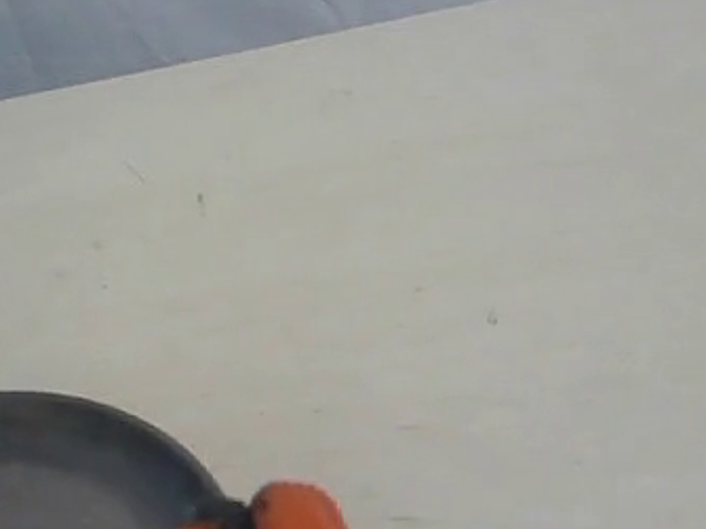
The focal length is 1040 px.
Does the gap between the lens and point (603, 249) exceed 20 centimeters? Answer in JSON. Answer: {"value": true}
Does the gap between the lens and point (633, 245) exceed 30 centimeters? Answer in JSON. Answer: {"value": true}
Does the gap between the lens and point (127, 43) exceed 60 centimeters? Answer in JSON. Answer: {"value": true}
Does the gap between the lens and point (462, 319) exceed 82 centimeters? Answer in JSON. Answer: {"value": false}
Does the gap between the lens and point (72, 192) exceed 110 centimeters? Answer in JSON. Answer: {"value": false}
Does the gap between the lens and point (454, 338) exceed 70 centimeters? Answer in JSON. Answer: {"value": false}
